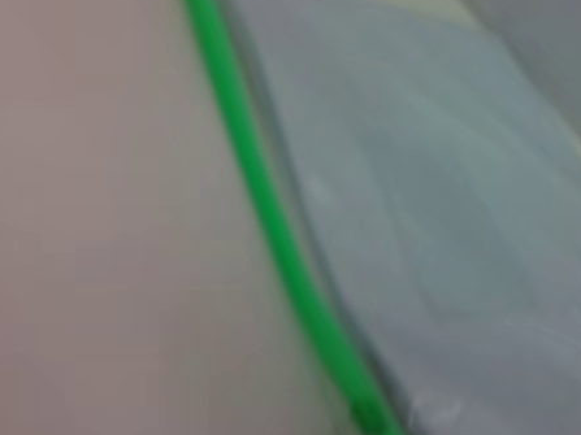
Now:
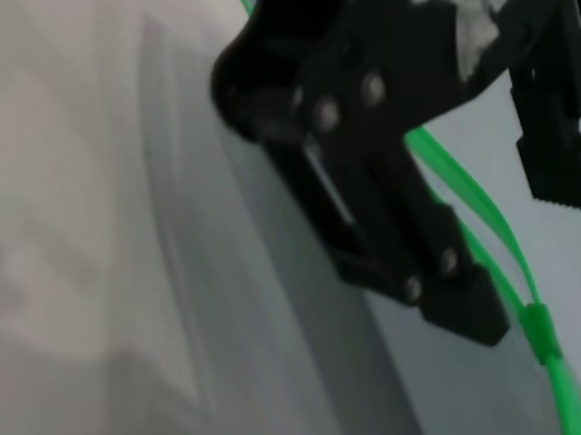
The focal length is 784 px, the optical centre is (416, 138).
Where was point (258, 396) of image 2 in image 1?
[365, 193]
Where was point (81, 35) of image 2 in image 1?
out of view
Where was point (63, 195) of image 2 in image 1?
[174, 55]
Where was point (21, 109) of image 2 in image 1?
out of view
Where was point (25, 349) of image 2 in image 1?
[174, 167]
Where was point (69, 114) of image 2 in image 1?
out of view
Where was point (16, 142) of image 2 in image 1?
[127, 18]
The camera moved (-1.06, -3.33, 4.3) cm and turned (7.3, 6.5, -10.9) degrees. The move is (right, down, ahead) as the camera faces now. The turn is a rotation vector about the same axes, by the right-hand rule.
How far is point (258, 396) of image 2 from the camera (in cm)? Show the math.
Match in image 1: (365, 193)
Lens distortion: small
With the camera's turn undone = (365, 193) rotated by (-7.3, -6.5, 10.9) degrees = (254, 276)
Parallax in y = 276 - 396 = -120 px
Pixels from centre = 276 - 138 = 138 px
Depth = (focal length * move down - pixels from centre * move ahead) / parallax = (784 * (-3.33) - 138 * 4.3) / (-120) = (-2610.72 - 593.4) / (-120) = -3204.12 / (-120) = 26.7 cm
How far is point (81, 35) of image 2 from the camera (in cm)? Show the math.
Match in image 1: out of view, so can't triangulate
Depth ~ 31.5 cm
